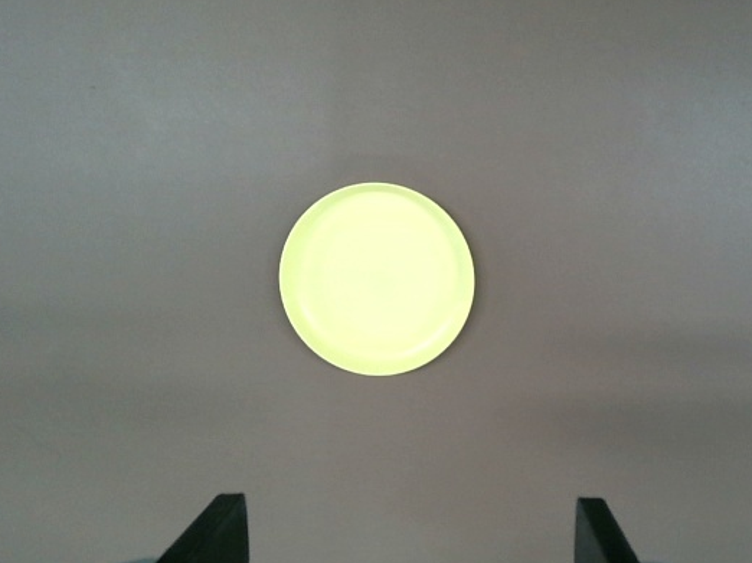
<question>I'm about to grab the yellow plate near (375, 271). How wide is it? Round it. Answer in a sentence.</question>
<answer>The true width of the yellow plate near (375, 271) is 18 cm.</answer>
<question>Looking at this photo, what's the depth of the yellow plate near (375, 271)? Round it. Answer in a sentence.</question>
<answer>The photo places the yellow plate near (375, 271) at a depth of 54 cm.</answer>
